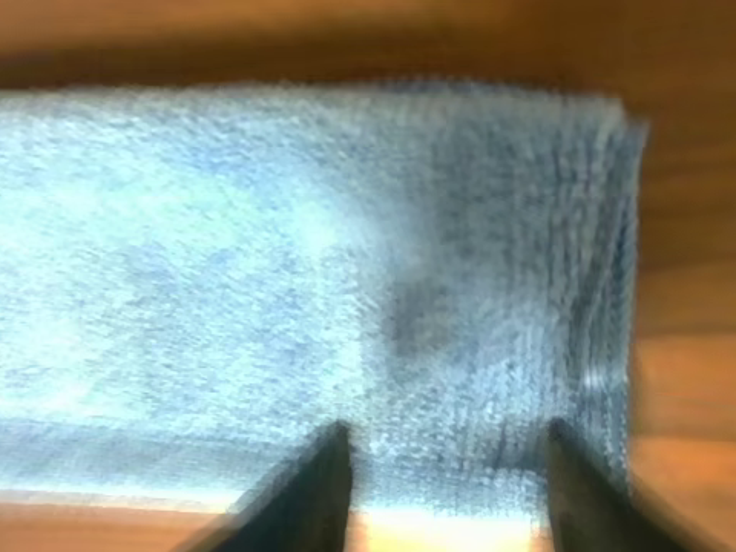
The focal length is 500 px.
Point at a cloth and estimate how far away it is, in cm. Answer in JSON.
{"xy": [267, 261], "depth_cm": 11.2}
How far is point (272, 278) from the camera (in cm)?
11.3
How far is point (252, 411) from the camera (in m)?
0.126
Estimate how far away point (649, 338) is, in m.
0.110
